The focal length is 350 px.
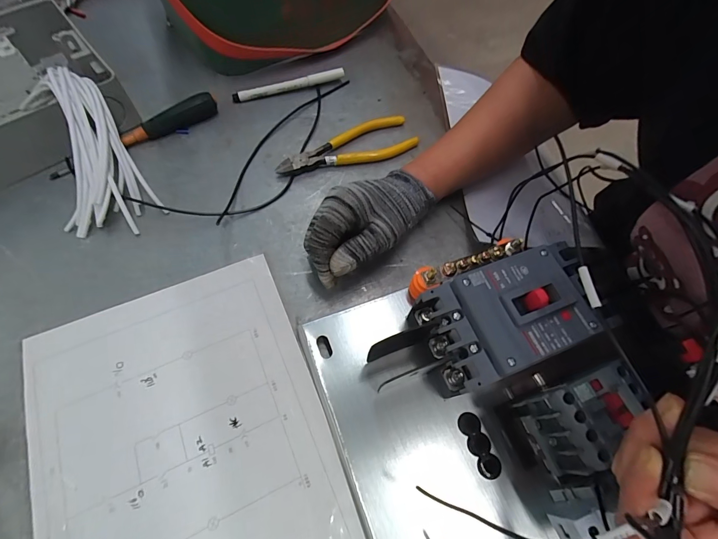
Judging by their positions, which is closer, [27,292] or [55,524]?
[55,524]

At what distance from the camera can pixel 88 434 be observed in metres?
0.27

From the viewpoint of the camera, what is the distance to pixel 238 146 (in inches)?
16.04

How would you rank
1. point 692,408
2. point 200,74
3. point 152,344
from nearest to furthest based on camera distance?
point 692,408, point 152,344, point 200,74

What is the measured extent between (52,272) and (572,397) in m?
0.43

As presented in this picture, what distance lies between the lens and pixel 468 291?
0.829 feet

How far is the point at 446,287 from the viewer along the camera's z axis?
0.26 metres

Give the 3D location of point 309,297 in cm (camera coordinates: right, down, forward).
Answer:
(-4.6, 2.6, 32.7)

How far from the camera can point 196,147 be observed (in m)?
0.40

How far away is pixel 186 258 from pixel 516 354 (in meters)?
0.30

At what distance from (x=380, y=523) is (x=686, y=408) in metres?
0.19

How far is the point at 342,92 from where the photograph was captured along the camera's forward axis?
1.484 feet

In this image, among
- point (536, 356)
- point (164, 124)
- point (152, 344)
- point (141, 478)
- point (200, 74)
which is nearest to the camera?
point (536, 356)

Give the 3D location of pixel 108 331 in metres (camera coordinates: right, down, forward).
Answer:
(-0.217, 0.053, 0.302)

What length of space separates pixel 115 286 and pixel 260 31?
36.3 centimetres

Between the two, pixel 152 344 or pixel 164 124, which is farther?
pixel 164 124

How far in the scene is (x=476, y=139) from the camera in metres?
0.33

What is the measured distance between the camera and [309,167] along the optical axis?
38.7 centimetres

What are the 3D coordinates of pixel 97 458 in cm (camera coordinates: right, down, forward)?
(-19.5, 14.1, 26.1)

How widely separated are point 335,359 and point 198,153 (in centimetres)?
28.5

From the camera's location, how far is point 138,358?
0.29 m

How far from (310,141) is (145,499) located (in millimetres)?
367

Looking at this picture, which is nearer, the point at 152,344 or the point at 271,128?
the point at 152,344
